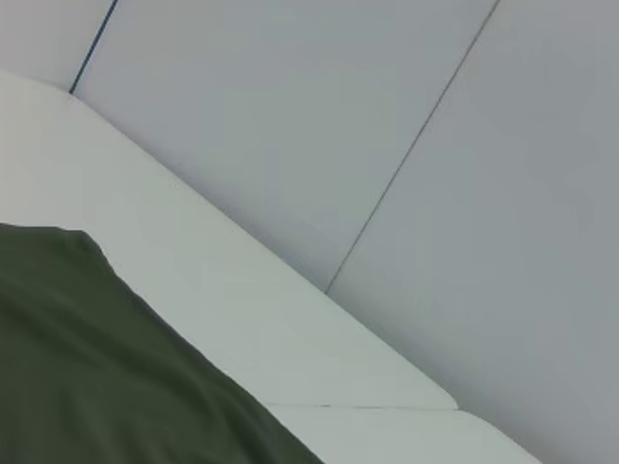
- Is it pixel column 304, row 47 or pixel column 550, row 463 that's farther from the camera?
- Pixel column 304, row 47
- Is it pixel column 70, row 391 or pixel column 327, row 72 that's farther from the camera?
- Pixel column 327, row 72
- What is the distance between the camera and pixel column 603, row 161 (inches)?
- 35.2 inches
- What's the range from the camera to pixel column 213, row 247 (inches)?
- 36.5 inches
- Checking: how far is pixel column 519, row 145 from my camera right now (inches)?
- 36.7 inches
